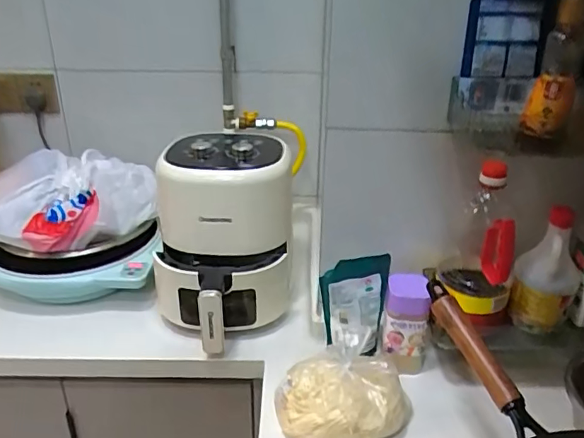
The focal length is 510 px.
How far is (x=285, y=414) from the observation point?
0.696m

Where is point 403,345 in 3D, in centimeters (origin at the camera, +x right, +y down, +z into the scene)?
(17.4, 19.8, 79.2)

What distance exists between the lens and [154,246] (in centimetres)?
95.5

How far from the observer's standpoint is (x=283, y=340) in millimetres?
881

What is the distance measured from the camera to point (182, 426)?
3.199ft

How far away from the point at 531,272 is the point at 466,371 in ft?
0.708

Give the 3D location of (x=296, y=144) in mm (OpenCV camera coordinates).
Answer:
(10, -169, 1152)

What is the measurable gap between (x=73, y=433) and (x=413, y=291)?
28.24 inches

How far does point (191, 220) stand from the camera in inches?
38.16

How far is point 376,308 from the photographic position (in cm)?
79.2

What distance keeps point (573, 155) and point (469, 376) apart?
0.386 meters

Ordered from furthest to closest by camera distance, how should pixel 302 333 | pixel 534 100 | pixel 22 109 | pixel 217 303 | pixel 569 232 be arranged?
pixel 22 109, pixel 302 333, pixel 217 303, pixel 569 232, pixel 534 100

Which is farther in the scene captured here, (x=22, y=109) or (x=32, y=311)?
(x=22, y=109)

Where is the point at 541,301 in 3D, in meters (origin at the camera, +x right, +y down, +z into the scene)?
(0.350, 0.115, 0.710)

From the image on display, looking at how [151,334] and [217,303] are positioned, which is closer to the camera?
[217,303]

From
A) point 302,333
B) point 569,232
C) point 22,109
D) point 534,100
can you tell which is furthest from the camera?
point 22,109

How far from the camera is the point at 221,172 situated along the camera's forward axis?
80.1 centimetres

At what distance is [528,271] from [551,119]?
0.221m

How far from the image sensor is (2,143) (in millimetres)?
1215

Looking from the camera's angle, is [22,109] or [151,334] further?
[22,109]

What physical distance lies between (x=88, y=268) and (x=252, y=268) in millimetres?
295

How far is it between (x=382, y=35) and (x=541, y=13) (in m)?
0.233

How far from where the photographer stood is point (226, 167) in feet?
2.677
